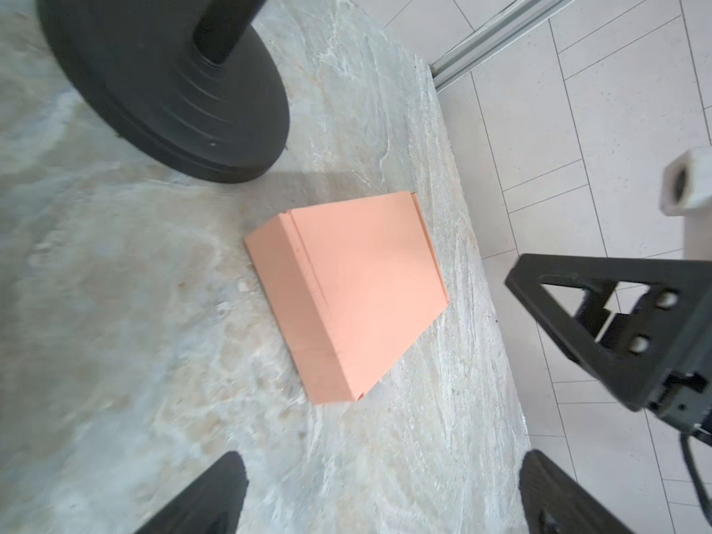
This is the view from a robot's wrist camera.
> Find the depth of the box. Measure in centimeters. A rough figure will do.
~18 centimetres.
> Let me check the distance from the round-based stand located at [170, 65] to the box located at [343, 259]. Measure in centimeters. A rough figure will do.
~12 centimetres.
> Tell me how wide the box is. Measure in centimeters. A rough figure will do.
~10 centimetres.
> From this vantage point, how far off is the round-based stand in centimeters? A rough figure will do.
~15 centimetres.
